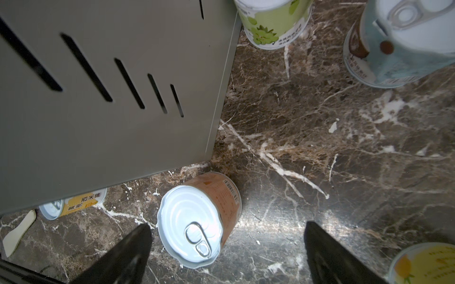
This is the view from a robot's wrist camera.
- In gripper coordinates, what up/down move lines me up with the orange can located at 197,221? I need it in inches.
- down: 1.8 in
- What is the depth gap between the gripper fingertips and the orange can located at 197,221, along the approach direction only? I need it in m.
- 0.042 m
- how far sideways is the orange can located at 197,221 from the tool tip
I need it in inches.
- left: 1.1 in
